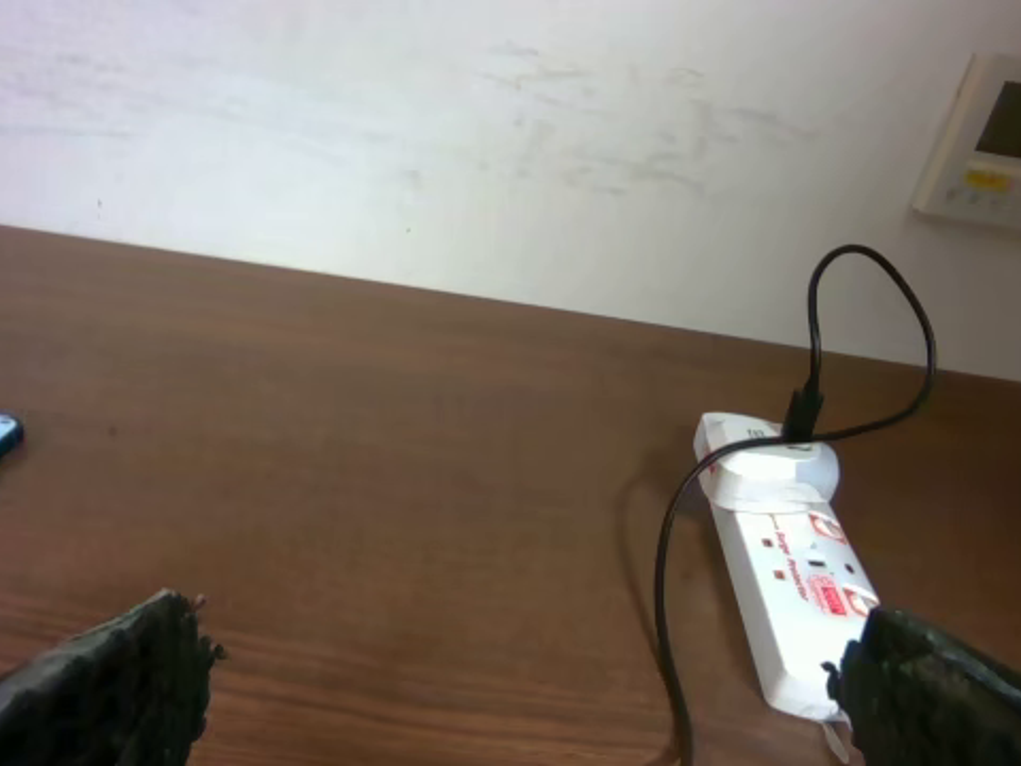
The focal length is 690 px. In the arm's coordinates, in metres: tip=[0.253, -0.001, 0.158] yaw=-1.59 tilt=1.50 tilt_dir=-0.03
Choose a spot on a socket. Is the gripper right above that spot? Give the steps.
Socket: at (792, 586)
Spot straight below the gripper: below the image
Offset right in the image ≈ 0.143 m
Offset up in the image ≈ 0.171 m
Image right, in the arm's axes = (cos(yaw), sin(yaw)) = (cos(-1.59), sin(-1.59)) = (-0.019, -1.000)
Image up, in the arm's axes = (-sin(yaw), cos(yaw)) = (1.000, -0.019)
Move = offset right · image right + offset up · image up = 0.143 · (-0.019, -1.000) + 0.171 · (1.000, -0.019) = (0.168, -0.146) m
Goal = tip + move = (0.253, -0.001) + (0.168, -0.146) = (0.421, -0.147) m
Length of the move = √(0.168² + (-0.146)²) = 0.223 m
Lined up (within 0.02 m)? 0.223 ≥ 0.02, so no
